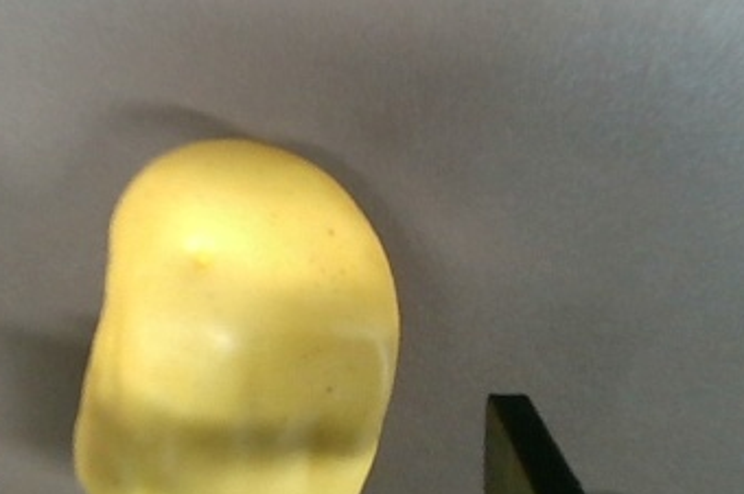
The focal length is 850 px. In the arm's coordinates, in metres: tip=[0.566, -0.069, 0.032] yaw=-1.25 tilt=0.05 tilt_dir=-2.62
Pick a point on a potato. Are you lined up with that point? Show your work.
Potato: at (235, 377)
Where the gripper would land: (238, 451)
Offset right in the image ≈ 0.001 m
Offset up in the image ≈ 0.026 m
Image right, in the arm's axes = (cos(yaw), sin(yaw)) = (cos(-1.25), sin(-1.25)) = (0.315, -0.949)
Image up, in the arm's axes = (-sin(yaw), cos(yaw)) = (0.949, 0.315)
Move = offset right × image right + offset up × image up = 0.001 × (0.315, -0.949) + 0.026 × (0.949, 0.315) = (0.025, 0.007) m
New position = tip + move = (0.566, -0.069) + (0.025, 0.007) = (0.591, -0.062) m
Distance to move = √(0.025² + 0.007²) = 0.026 m
Lined up (within 0.02 m)? 0.026 ≥ 0.02, so no
